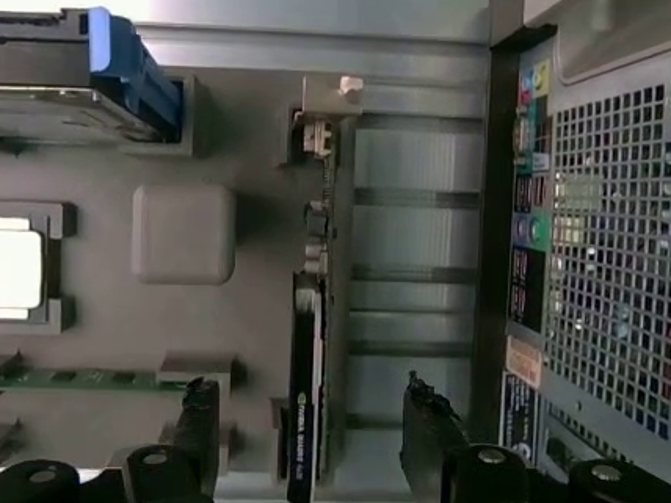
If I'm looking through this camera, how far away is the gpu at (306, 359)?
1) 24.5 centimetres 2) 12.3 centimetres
1

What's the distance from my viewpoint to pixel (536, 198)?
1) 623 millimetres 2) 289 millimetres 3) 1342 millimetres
2

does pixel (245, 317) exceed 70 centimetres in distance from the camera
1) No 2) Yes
1

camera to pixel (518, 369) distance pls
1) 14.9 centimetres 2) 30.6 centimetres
2

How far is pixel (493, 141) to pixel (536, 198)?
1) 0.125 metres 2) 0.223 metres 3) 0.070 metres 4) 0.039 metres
4

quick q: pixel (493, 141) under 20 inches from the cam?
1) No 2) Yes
2

